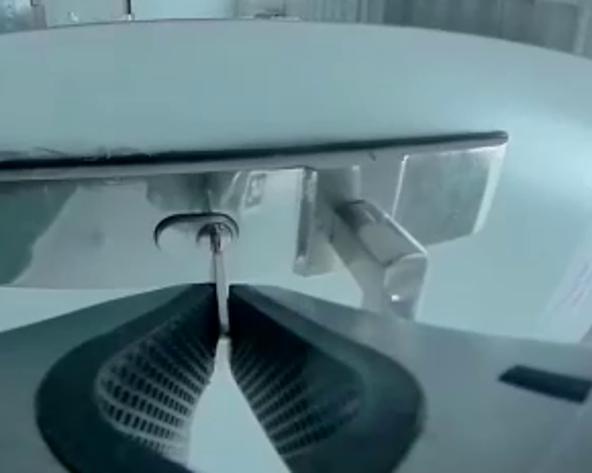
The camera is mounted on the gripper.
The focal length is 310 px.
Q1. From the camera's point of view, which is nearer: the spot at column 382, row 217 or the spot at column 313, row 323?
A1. The spot at column 313, row 323.

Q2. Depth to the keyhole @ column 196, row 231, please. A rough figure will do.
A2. About 14 cm.

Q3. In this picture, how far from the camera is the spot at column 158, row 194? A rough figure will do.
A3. About 12 cm.

